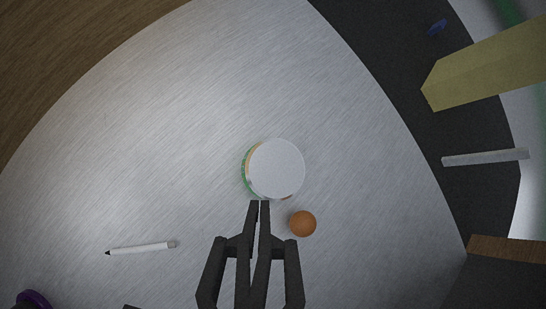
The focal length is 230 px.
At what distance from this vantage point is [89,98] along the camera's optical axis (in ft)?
0.852

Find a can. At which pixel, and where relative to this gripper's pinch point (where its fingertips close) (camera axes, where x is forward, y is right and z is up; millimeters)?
(273,169), offset (117, 11, 21)

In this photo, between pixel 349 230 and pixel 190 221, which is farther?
pixel 349 230

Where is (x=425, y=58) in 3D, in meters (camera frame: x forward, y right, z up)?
(1.961, 1.621, 1.020)

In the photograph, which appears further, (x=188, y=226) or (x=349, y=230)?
(x=349, y=230)

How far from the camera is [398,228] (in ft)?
1.346

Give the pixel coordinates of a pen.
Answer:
(141, 248)

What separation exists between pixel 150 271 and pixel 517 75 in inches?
87.23

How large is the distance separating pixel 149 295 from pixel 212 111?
0.286 meters

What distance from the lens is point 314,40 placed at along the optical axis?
387 millimetres

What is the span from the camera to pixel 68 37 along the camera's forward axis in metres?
0.333

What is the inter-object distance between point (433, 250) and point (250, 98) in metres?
0.549

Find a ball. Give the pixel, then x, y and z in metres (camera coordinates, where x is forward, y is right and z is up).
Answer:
(302, 223), at (0.305, 0.041, -0.094)

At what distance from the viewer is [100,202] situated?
25.5cm

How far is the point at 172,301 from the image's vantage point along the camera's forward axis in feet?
0.889

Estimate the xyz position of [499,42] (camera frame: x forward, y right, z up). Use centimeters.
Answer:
(114.2, 192.0, 94.8)

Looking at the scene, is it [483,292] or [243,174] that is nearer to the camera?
[243,174]

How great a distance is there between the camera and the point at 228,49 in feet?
1.096

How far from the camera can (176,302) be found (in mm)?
272

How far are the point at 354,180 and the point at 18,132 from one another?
846 mm
